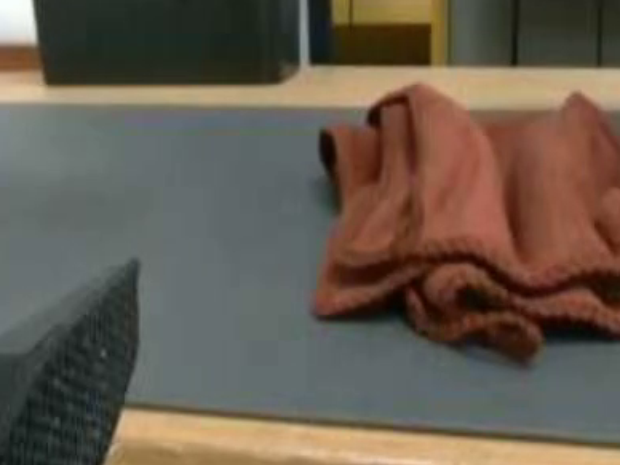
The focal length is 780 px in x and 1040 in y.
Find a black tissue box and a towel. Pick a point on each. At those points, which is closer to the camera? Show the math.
Black tissue box: at (198, 24), depth ≈ 72.3 cm
Towel: at (523, 256), depth ≈ 24.6 cm
Comparison: 24.6 < 72.3
Closer: towel
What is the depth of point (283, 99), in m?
0.655
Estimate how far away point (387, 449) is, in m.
0.181
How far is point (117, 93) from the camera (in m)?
0.695
